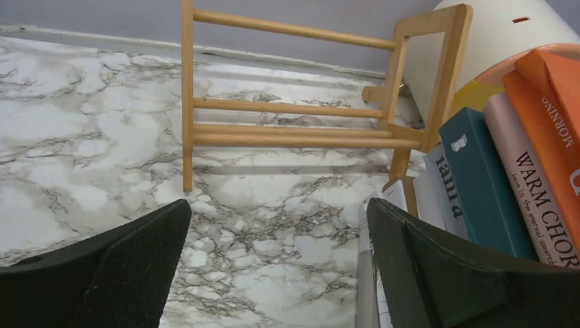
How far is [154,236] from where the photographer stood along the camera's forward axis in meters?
0.110

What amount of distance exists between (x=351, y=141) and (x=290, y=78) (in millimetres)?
221

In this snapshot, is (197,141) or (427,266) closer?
(427,266)

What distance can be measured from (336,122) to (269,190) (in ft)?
0.648

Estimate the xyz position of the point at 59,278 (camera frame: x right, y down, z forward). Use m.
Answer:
(-0.052, 0.025, 0.065)

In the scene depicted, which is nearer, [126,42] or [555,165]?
[555,165]

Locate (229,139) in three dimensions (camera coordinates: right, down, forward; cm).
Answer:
(-7.7, -3.5, 35.9)

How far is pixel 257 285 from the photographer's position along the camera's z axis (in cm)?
37.5

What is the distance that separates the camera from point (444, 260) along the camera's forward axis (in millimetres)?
78

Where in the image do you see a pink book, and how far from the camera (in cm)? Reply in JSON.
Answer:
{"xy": [530, 192], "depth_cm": 22.0}

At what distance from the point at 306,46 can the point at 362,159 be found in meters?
0.249

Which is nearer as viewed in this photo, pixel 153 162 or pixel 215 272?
pixel 215 272

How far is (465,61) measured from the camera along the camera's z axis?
17.33 inches

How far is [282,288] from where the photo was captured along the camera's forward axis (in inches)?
15.05

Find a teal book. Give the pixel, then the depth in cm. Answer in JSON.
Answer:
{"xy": [479, 178], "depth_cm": 25.8}

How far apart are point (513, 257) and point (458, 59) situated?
0.389 meters

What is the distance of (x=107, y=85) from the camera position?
1.463ft

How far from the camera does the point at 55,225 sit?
33.9 cm

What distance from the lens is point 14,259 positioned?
31.4 cm
